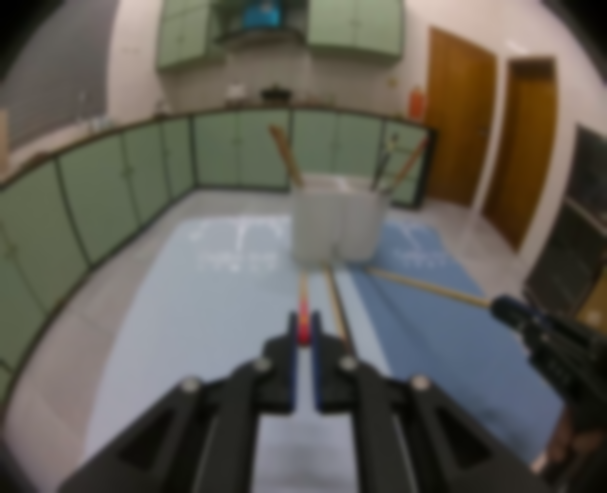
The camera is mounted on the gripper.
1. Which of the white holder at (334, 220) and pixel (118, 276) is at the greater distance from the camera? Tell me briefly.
Pixel (118, 276).
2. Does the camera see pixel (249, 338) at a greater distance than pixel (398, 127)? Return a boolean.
False
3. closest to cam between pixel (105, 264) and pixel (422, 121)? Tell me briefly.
Should be pixel (105, 264).
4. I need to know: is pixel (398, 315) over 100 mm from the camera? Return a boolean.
True
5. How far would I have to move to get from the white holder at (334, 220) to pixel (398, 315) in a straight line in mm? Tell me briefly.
Around 161 mm, point to point.
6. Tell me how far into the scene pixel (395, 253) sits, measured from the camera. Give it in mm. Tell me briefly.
Roughly 402 mm.
